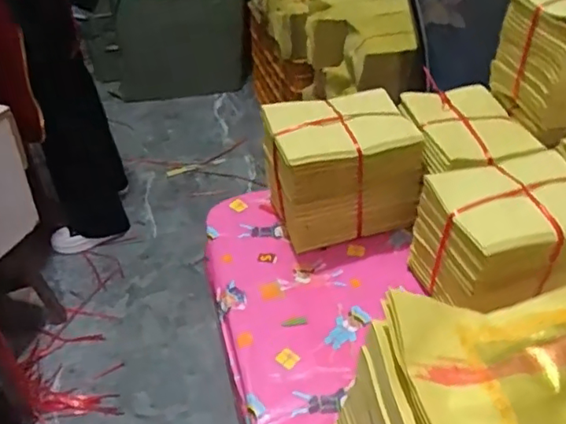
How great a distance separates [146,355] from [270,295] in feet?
3.043

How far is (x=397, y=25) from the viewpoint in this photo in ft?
4.612

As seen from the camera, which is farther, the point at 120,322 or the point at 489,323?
the point at 120,322

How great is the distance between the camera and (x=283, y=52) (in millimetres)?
1847

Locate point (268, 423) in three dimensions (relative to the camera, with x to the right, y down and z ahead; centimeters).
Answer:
(-1.2, 19.0, 52.6)

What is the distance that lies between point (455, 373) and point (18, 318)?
61.42 inches

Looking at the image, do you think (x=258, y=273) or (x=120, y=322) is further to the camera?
(x=120, y=322)

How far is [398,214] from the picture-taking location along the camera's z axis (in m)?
0.683

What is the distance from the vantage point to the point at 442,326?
392 mm

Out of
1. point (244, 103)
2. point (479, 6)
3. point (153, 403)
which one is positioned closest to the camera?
point (479, 6)

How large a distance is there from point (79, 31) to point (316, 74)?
3.465 feet

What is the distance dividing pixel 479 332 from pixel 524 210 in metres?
0.175

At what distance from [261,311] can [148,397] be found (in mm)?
908

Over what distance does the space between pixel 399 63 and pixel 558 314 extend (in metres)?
1.098

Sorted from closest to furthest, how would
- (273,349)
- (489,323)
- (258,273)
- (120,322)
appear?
1. (489,323)
2. (273,349)
3. (258,273)
4. (120,322)

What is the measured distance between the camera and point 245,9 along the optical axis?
7.064 feet

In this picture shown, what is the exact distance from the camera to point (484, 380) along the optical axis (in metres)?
0.365

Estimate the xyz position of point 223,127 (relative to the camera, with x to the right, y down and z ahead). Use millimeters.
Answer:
(-237, -337, 2290)

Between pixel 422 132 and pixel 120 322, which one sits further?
pixel 120 322

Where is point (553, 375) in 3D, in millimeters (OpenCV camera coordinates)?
(177, 107, 371)

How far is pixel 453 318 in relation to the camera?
0.401 metres

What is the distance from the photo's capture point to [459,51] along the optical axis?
1.338 metres

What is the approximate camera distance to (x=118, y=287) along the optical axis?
5.485 ft
